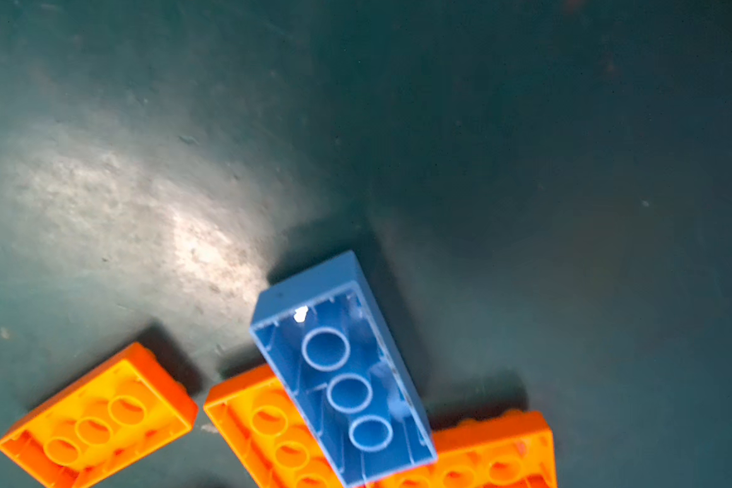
Query: Splitting the photo down the middle, which half would be wrong to throw away if the small orange brick at (493, 466) is needed, right or left?
Result: Right
Query: Which vertical rule-of-thirds line is the small orange brick at (493, 466) farther from: left or right?
Result: Left
